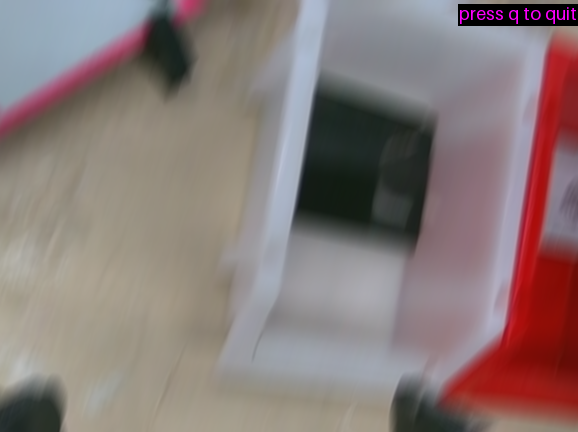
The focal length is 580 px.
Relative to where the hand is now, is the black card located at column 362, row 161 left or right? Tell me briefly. Looks like right.
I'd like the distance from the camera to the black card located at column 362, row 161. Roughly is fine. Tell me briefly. I'd say 31 centimeters.
